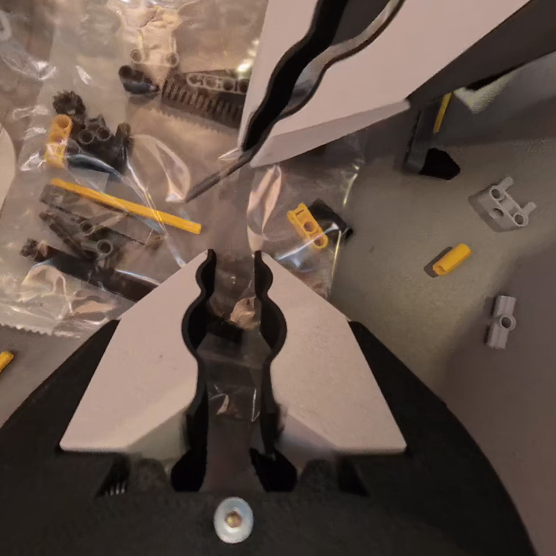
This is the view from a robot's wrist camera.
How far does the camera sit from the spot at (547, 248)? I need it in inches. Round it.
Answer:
7in
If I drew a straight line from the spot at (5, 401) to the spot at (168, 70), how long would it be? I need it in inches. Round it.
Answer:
7in
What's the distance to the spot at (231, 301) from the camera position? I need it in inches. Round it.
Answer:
6in
